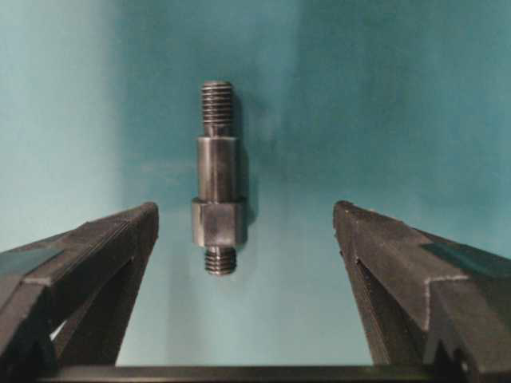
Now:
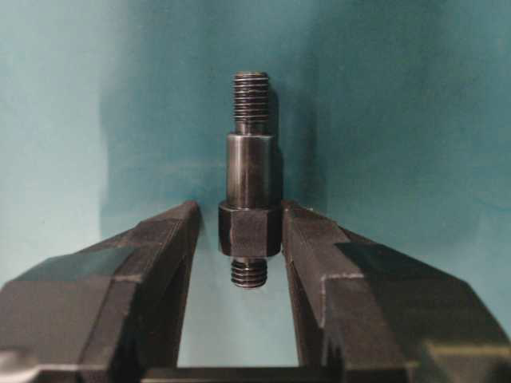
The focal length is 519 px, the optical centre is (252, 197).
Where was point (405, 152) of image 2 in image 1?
[359, 127]
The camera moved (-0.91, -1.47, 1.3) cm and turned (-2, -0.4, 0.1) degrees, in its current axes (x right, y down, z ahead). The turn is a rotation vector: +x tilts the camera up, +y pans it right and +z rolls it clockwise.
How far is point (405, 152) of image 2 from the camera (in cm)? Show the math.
Match in image 1: (359, 127)
Lens distortion: small
With the camera's turn undone = (359, 127) rotated by (2, 0.4, -0.1) degrees = (363, 108)
Shift in y = 108 - 152 = -44 px
Pixels from centre = 108 - 197 = -89 px
Depth = (focal length * move down - pixels from centre * move ahead) / shift = (519 * (-1.47) - (-89) * 1.3) / (-44) = (-762.93 - (-115.7)) / (-44) = -647.23 / (-44) = 14.7 cm
